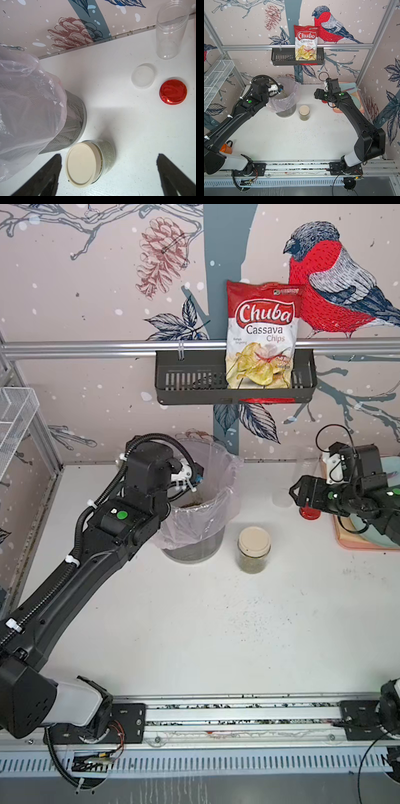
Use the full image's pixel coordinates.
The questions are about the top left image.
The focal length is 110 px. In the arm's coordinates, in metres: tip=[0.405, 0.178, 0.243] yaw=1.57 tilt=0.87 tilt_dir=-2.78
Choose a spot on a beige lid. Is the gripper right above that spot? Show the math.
Beige lid: at (86, 164)
Where the gripper would land: (141, 145)
Error right in the picture: about -0.099 m
Error up in the picture: about -0.033 m
Picture right, in the arm's axes = (cos(yaw), sin(yaw)) = (cos(1.57), sin(1.57)) = (0.001, 1.000)
Picture up, in the arm's axes = (-sin(yaw), cos(yaw)) = (-1.000, 0.001)
Move = error right * picture right + error up * picture up = -0.099 * (0.001, 1.000) + (-0.033) * (-1.000, 0.001) = (0.033, -0.099) m
New position = tip + move = (0.405, 0.178) + (0.033, -0.099) = (0.438, 0.079) m
Distance to move = sqrt(0.033^2 + (-0.099)^2) = 0.104 m
Lined up (within 0.02 m)? 0.104 >= 0.02, so no
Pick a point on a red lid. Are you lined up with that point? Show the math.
Red lid: at (173, 91)
Where the gripper would land: (141, 145)
Error right in the picture: about 0.093 m
Error up in the picture: about 0.126 m
Picture right, in the arm's axes = (cos(yaw), sin(yaw)) = (cos(1.57), sin(1.57)) = (0.001, 1.000)
Picture up, in the arm's axes = (-sin(yaw), cos(yaw)) = (-1.000, 0.001)
Move = error right * picture right + error up * picture up = 0.093 * (0.001, 1.000) + 0.126 * (-1.000, 0.001) = (-0.126, 0.093) m
New position = tip + move = (0.405, 0.178) + (-0.126, 0.093) = (0.279, 0.271) m
Distance to move = sqrt((-0.126)^2 + 0.093^2) = 0.157 m
Lined up (within 0.02 m)? 0.157 >= 0.02, so no
